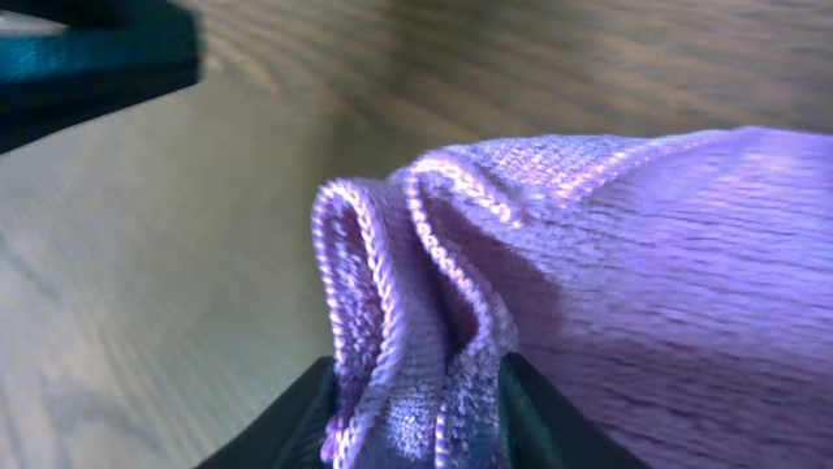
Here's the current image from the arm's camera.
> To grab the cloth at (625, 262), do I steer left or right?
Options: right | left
right
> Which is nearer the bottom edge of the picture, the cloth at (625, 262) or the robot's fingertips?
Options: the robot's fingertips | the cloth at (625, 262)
the robot's fingertips
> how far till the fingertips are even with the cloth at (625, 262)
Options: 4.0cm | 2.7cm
4.0cm
